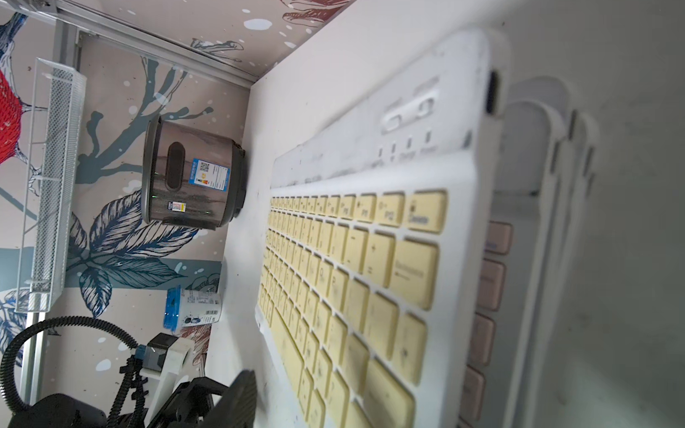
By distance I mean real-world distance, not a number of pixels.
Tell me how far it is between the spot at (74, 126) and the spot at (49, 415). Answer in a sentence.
The vector from the spot at (74, 126) to the spot at (49, 415) has a length of 0.500 m.
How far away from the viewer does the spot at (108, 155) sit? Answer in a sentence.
The camera sees the spot at (108, 155) at a depth of 0.615 m.
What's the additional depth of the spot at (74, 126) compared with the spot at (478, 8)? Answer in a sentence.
The depth of the spot at (74, 126) exceeds that of the spot at (478, 8) by 0.376 m.
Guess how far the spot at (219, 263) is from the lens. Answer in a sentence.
Along the camera's viewing axis, the spot at (219, 263) is 0.774 m out.
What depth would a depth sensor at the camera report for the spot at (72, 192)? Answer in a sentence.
The camera's distance to the spot at (72, 192) comes out to 0.560 m.
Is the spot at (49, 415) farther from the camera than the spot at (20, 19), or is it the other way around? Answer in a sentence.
Of the spot at (49, 415) and the spot at (20, 19), the more remote from the camera is the spot at (20, 19).
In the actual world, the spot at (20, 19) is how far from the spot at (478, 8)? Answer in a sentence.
The Euclidean distance from the spot at (20, 19) to the spot at (478, 8) measures 0.801 m.
